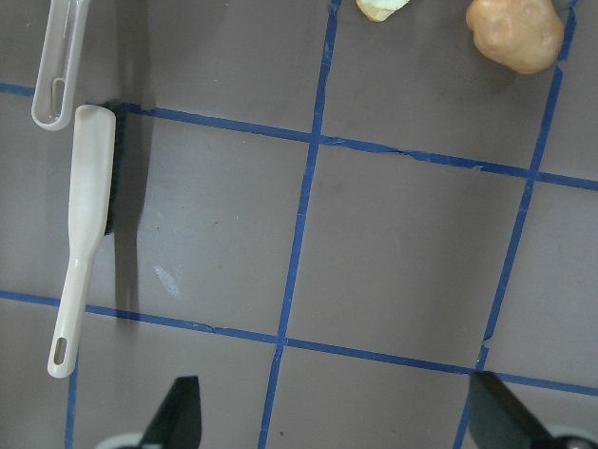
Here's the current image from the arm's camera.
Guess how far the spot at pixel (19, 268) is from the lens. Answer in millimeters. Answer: About 520 mm.
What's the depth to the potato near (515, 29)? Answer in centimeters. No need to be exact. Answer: About 40 cm.
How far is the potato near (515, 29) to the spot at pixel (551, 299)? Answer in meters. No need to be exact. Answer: About 0.29 m.
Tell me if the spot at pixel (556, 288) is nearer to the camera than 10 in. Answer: Nope.
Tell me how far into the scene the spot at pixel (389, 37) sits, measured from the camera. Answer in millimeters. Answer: About 448 mm.
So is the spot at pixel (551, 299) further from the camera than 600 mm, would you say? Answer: Nope.
